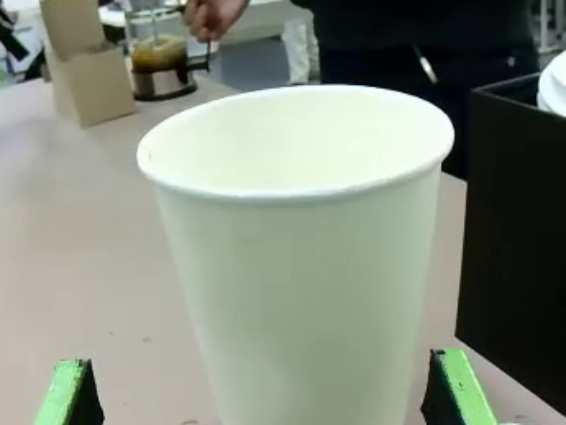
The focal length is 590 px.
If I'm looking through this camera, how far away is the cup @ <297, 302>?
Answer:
The z-distance from the camera to the cup @ <297, 302> is 14.6 centimetres.
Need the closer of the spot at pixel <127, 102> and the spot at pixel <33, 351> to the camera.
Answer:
Comparing the spot at pixel <127, 102> with the spot at pixel <33, 351>, the nearer to the camera is the spot at pixel <33, 351>.
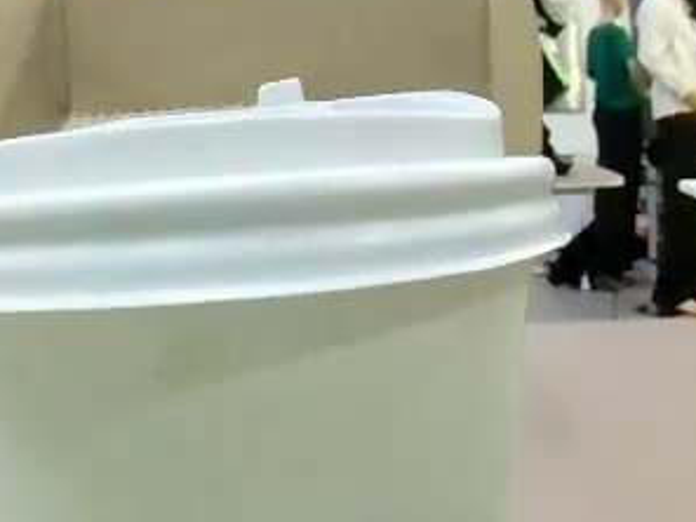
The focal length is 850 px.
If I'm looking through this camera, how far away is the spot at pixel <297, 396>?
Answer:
The z-distance from the camera to the spot at pixel <297, 396> is 7.0 centimetres.
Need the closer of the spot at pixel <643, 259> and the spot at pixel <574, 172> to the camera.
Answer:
Comparing the spot at pixel <643, 259> with the spot at pixel <574, 172>, the nearer to the camera is the spot at pixel <574, 172>.
